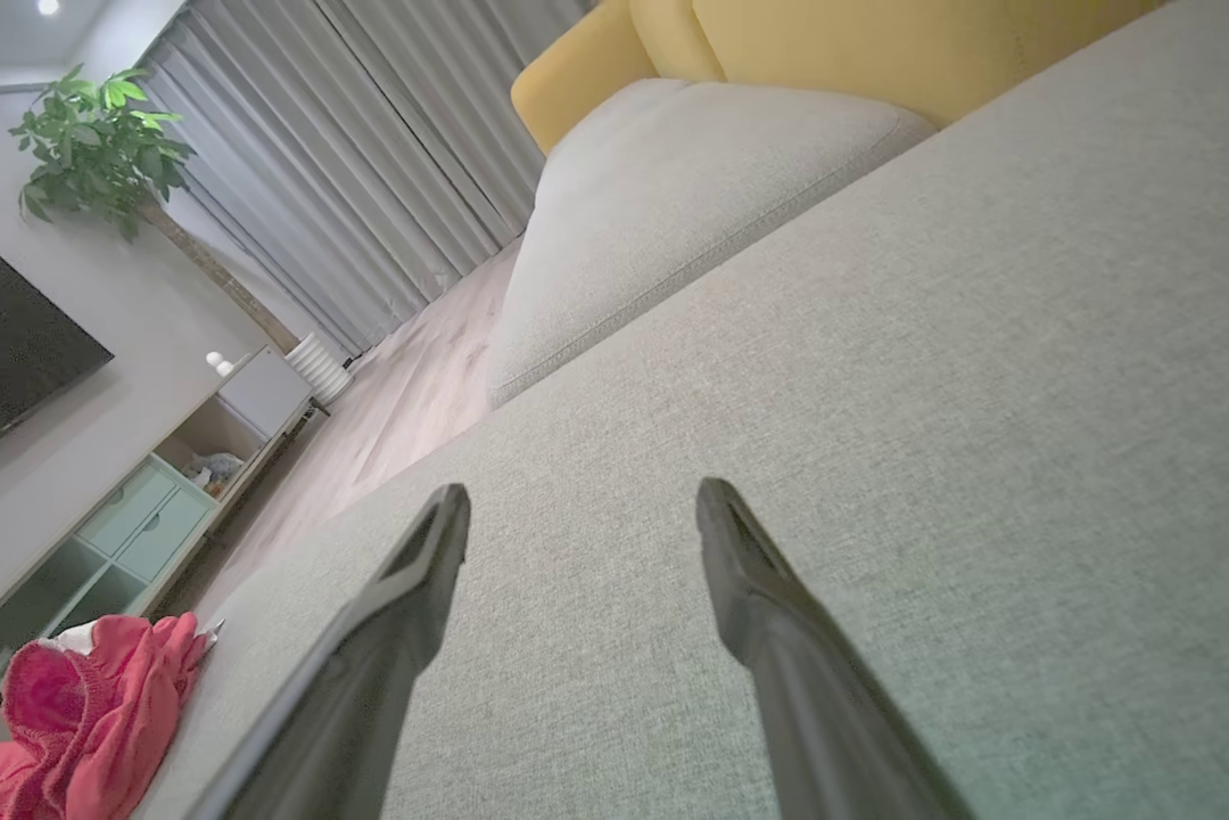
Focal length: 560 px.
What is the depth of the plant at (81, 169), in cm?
275.0
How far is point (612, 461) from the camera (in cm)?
29.1
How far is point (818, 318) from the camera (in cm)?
27.1
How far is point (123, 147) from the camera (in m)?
2.662
